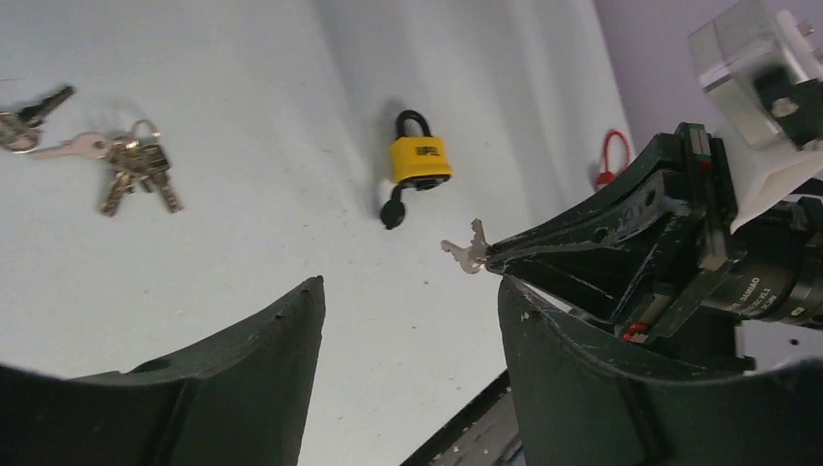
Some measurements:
Q1. If the yellow padlock slides left in the image, does the sideways gap between it and the small silver key near (89,146) get smaller?
A1. yes

Q2. If the two were slid sideways, each keeping its distance from the camera, until they overlapped in the picture, which of the yellow padlock or the small silver key near (89,146) would be partly hidden?
A2. the yellow padlock

Q3. If a plan requires the small silver key near (89,146) to be right of the gripper in the camera view, is that requirement met?
A3. no

Q4. Assuming identical actual sizes, which would cover fewer pixels: the small silver key near (89,146) or the yellow padlock?
A4. the yellow padlock

